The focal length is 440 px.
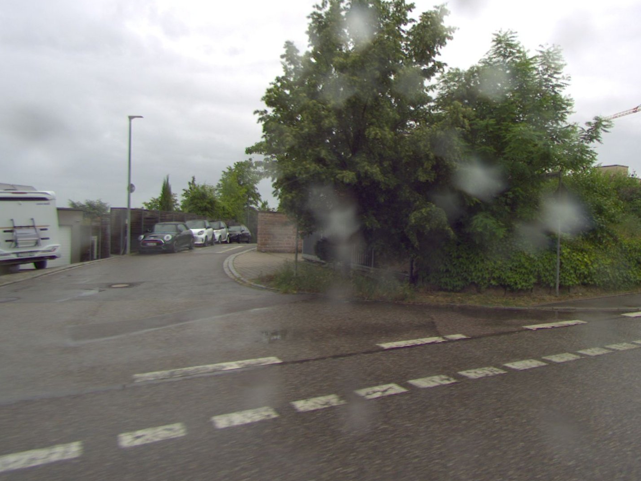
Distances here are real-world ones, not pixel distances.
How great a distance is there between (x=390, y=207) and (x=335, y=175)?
1.94m

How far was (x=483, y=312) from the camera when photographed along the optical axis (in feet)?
33.6

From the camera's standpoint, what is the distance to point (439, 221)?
32.9 ft

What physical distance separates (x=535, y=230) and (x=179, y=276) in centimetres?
930

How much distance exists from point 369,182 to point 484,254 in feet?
10.4

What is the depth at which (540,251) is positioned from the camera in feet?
34.0

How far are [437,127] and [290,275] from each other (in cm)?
509

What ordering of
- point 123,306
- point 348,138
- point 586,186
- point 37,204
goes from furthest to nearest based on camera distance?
point 37,204, point 586,186, point 348,138, point 123,306

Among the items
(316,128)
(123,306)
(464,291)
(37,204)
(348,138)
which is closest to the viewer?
(123,306)

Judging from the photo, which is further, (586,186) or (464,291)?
(586,186)

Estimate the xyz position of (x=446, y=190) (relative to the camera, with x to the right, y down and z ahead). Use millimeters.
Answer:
(2865, -1094, 9888)

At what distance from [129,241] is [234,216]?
21.4 meters

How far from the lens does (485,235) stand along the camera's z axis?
9.97 metres

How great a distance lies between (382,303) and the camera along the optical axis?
987cm

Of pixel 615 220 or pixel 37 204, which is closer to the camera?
pixel 615 220

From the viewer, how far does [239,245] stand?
22484mm

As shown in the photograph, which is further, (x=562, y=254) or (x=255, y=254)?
(x=255, y=254)

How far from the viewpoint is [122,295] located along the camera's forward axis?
371 inches

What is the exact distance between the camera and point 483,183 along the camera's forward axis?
971 cm

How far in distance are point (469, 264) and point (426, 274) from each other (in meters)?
1.09

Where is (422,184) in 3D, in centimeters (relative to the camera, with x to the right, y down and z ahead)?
(241, -127, 1026)

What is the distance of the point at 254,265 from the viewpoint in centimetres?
1464

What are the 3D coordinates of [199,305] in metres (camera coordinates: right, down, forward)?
(-2.12, 1.09, 7.98)
